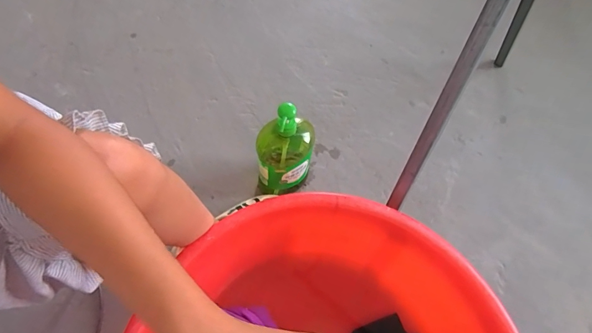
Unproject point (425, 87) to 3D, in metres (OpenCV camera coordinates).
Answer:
(0.348, -0.214, 0.979)

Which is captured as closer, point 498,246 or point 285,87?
point 498,246

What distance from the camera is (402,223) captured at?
2.017 feet

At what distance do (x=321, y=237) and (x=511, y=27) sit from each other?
2.282 ft

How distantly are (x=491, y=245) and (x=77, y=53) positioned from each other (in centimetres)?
119.4

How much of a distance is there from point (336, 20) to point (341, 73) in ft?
0.661

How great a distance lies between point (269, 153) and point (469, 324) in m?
0.435

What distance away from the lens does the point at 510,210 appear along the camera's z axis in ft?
2.759

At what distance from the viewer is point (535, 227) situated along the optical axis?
32.40 inches

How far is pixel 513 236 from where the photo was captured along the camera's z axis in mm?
811

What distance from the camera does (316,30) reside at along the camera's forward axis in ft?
3.477

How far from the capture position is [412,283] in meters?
0.662

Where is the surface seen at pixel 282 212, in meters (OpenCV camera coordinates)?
(-0.024, 0.078, 0.624)

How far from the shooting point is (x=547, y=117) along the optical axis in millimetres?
956

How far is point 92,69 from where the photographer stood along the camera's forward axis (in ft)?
3.277

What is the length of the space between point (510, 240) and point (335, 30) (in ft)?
2.327

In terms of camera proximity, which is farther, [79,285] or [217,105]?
[217,105]

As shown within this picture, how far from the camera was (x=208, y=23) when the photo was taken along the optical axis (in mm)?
1068

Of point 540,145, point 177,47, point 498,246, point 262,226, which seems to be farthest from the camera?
point 177,47

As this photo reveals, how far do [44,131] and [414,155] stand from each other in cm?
50.3

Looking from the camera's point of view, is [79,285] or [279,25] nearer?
[79,285]

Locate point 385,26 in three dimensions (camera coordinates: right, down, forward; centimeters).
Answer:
(26.7, -41.9, 107.5)

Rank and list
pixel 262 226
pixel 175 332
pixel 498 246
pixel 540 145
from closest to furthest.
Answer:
pixel 175 332 < pixel 262 226 < pixel 498 246 < pixel 540 145
